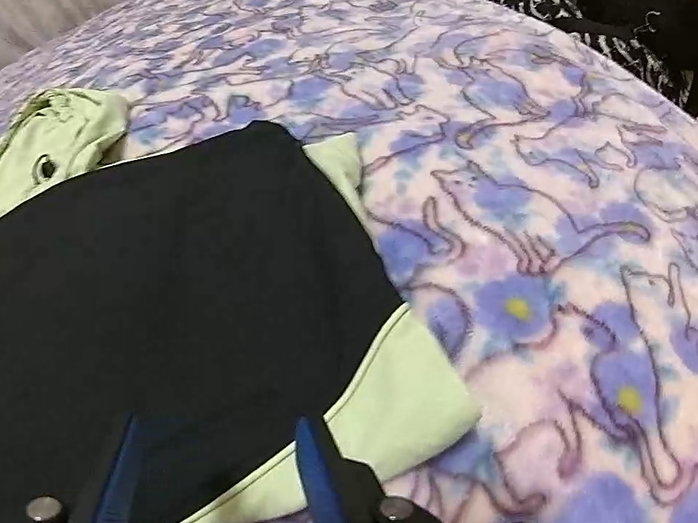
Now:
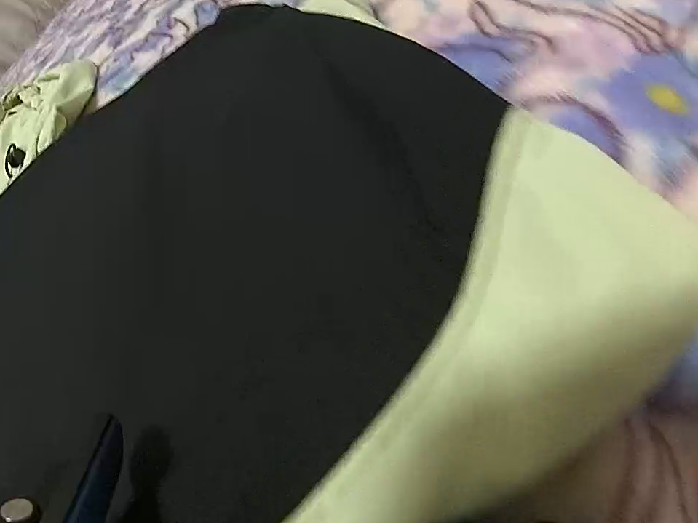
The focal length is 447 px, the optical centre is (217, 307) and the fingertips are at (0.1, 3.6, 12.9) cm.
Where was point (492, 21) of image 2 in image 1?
[435, 218]
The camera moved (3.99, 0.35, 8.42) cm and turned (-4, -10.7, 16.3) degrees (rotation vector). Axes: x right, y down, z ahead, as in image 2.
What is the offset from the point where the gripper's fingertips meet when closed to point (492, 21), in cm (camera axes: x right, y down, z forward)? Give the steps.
Same point in image 1: (435, 218)
Lens distortion: too large to triangulate
Depth by eye ≈ 12.1 cm
Right of the camera ≈ 10.6 cm
Down from the camera ≈ -11.0 cm
From the fingertips = (right, down, depth) − fingertips = (10.6, -11.0, 12.1) − (0.1, 3.6, 12.9) = (10.5, -14.6, -0.8) cm
Between the fingers? no
